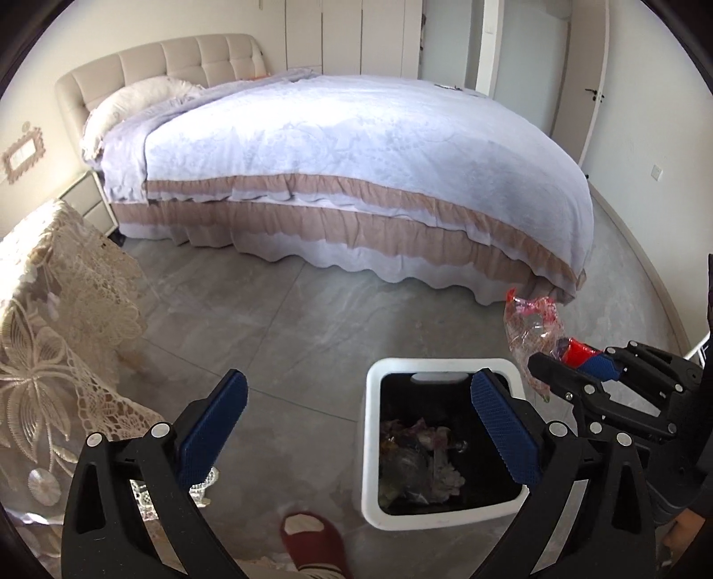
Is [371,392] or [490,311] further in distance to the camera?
[490,311]

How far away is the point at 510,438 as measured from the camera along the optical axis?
0.073 m

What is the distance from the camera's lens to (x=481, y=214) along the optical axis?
53.4cm

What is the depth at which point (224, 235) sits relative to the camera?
2.809 ft

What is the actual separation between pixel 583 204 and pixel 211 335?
1.006 m

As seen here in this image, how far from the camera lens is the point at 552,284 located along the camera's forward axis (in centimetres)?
56.5

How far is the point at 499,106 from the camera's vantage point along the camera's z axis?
89.9 cm

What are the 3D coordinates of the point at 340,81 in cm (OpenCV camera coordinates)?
(-8.7, -110.7, 107.3)

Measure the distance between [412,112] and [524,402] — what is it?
0.593m

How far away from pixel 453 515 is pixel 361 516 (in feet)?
1.020

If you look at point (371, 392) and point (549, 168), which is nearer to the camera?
point (371, 392)

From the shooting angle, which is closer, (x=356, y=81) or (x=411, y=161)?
(x=411, y=161)

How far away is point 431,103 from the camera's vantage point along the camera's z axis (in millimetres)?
583

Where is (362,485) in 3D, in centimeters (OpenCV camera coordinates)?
(0.4, 18.9, 23.2)

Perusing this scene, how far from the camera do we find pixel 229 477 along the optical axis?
0.448 meters

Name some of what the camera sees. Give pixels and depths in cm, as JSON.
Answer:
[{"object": "bin", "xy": [372, 450], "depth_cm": 25.7}, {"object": "large bed", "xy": [356, 177], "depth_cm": 57.1}]

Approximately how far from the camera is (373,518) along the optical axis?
0.673ft

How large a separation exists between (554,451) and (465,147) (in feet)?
1.806
